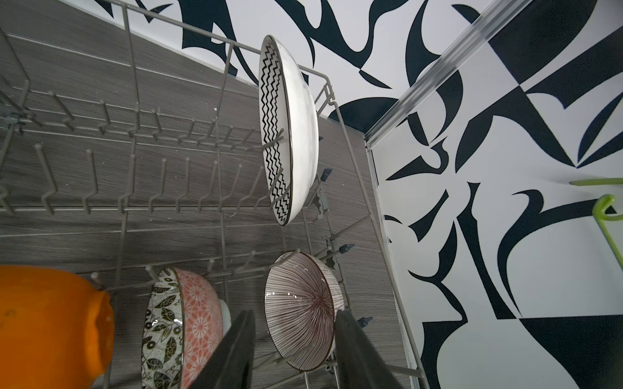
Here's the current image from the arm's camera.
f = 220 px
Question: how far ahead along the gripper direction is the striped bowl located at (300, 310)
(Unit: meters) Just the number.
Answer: 0.115

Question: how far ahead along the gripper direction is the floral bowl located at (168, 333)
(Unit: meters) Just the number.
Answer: 0.086

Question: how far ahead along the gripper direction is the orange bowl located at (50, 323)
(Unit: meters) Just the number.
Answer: 0.024

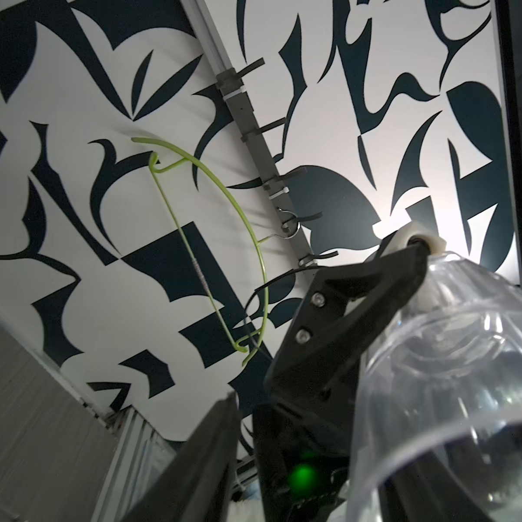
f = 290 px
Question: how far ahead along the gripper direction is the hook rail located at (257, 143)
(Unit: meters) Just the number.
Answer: 0.440

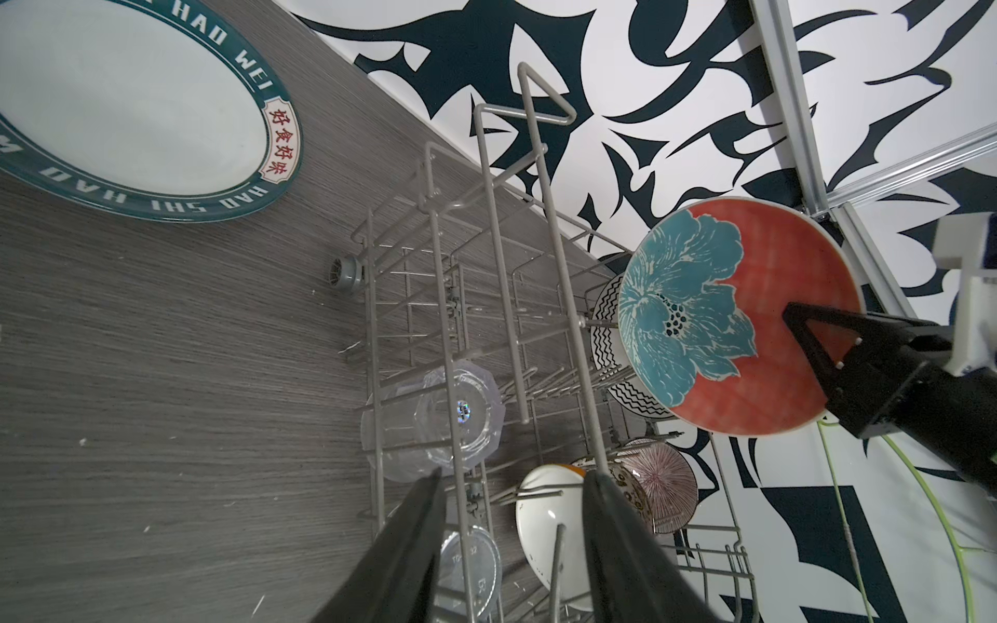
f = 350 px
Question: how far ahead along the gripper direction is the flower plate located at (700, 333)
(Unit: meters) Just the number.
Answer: 0.257

